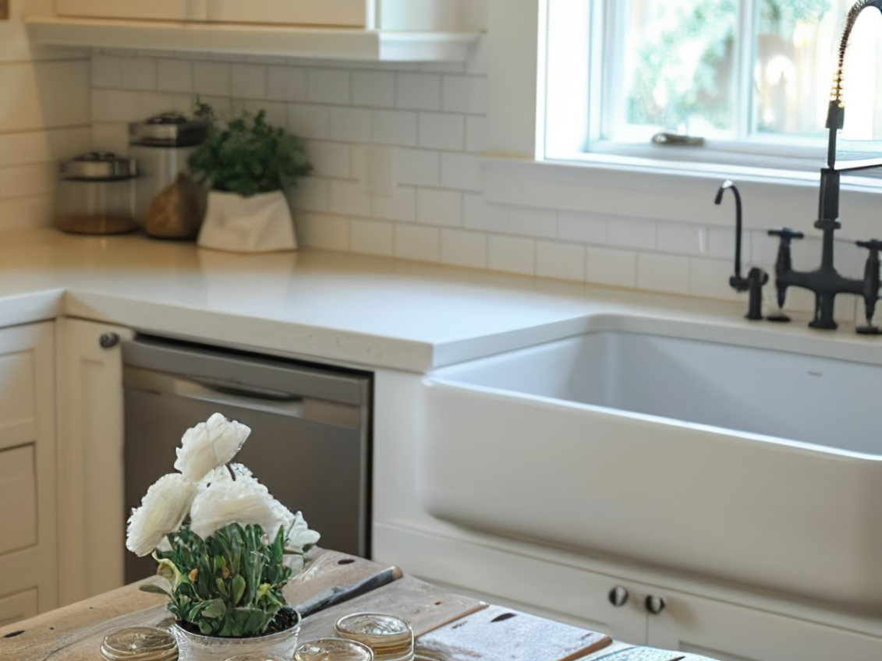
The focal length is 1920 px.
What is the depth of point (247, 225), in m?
4.164
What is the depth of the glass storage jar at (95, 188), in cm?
442.6
